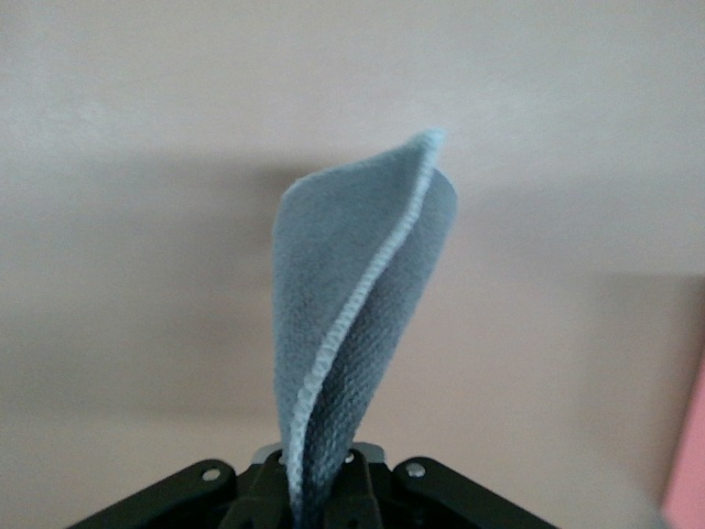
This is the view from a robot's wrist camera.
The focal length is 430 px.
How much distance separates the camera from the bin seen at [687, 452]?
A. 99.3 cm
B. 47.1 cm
B

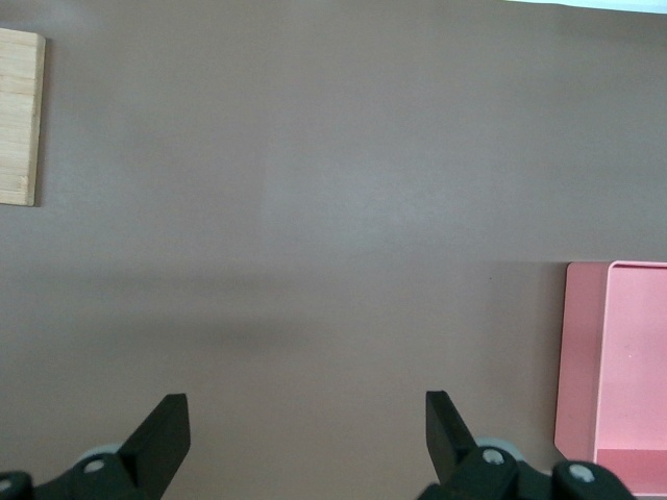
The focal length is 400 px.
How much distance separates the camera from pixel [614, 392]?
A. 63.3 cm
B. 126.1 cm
A

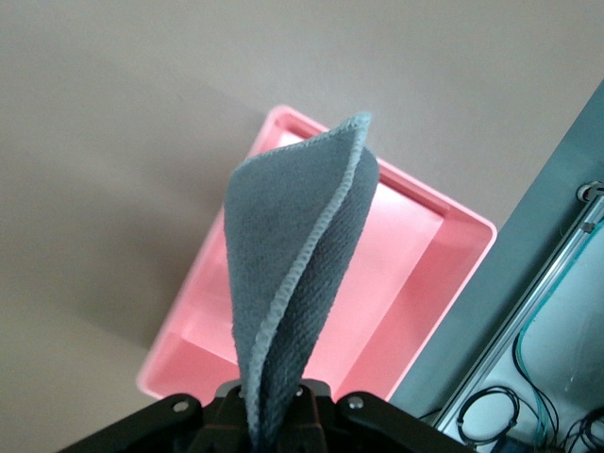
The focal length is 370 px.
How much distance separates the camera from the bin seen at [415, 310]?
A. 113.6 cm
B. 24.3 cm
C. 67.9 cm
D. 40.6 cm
D

